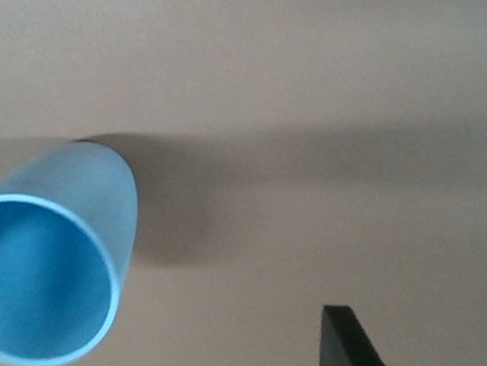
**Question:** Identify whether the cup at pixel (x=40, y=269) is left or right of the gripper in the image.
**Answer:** Left.

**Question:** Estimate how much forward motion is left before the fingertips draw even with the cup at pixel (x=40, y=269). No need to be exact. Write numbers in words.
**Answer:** Thirteen centimetres.

